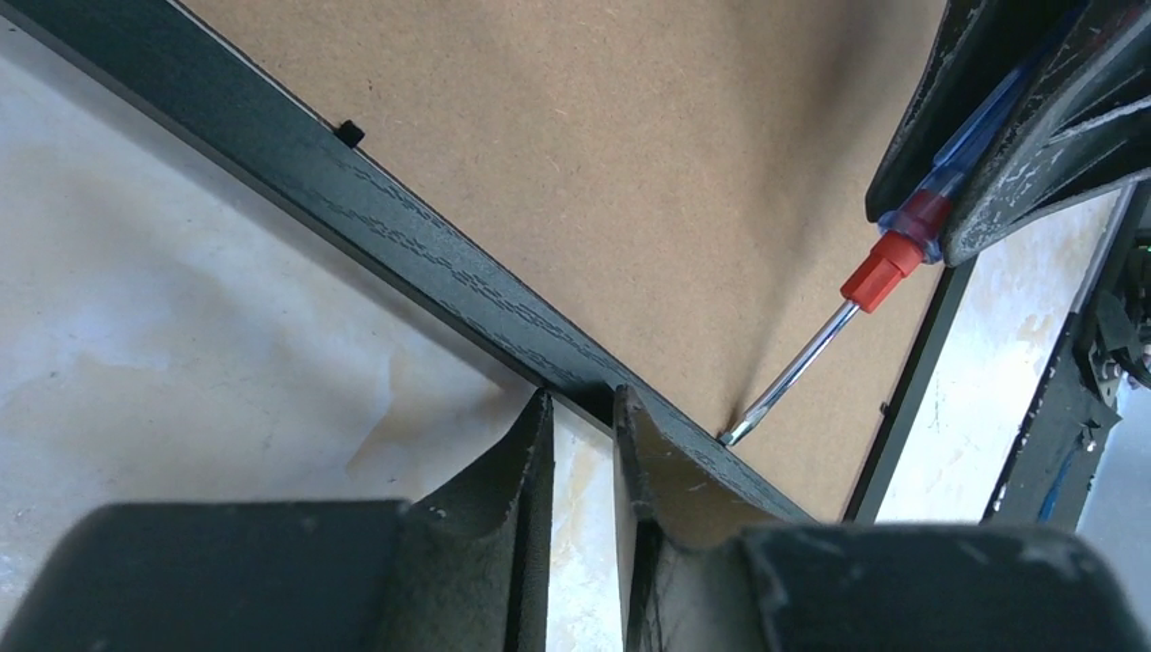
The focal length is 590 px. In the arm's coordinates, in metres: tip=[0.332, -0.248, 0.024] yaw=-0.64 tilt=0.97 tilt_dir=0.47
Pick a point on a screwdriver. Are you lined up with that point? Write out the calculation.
Screwdriver: pixel (904, 247)
Going straight down, the gripper lands at: (578, 400)
Error right in the picture ≈ 0.088 m
Error up in the picture ≈ 0.041 m
Picture right, in the arm's axes = (cos(yaw), sin(yaw)) = (cos(-0.64), sin(-0.64)) = (0.802, -0.597)
Picture up, in the arm's axes = (-sin(yaw), cos(yaw)) = (0.597, 0.802)
Move = error right × picture right + error up × picture up = 0.088 × (0.802, -0.597) + 0.041 × (0.597, 0.802) = (0.095, -0.020) m
Target = tip + move = (0.332, -0.248) + (0.095, -0.020) = (0.427, -0.268) m
Distance to move = √(0.095² + (-0.020)²) = 0.097 m
Lined up (within 0.02 m)? 0.097 ≥ 0.02, so no
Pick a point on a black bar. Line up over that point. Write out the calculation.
Black bar: pixel (133, 41)
Going straight down, the gripper lands at: (578, 400)
Error right in the picture ≈ -0.090 m
Error up in the picture ≈ 0.068 m
Picture right, in the arm's axes = (cos(yaw), sin(yaw)) = (cos(-0.64), sin(-0.64)) = (0.802, -0.597)
Picture up, in the arm's axes = (-sin(yaw), cos(yaw)) = (0.597, 0.802)
Move = error right × picture right + error up × picture up = -0.090 × (0.802, -0.597) + 0.068 × (0.597, 0.802) = (-0.032, 0.108) m
Target = tip + move = (0.332, -0.248) + (-0.032, 0.108) = (0.300, -0.140) m
Distance to move = √((-0.032)² + 0.108²) = 0.113 m
Lined up already (within 0.02 m)? 0.113 ≥ 0.02, so no
